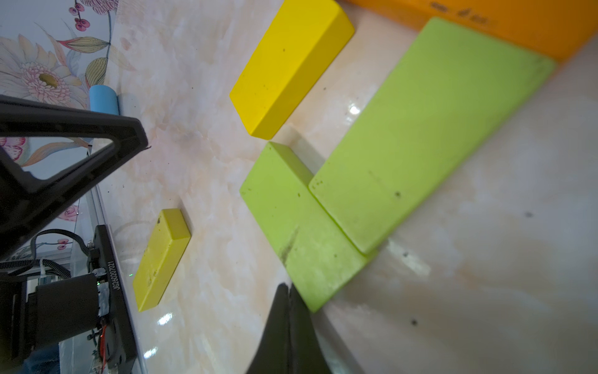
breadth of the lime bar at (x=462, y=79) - 30 mm
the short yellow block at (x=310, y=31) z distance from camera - 83 mm
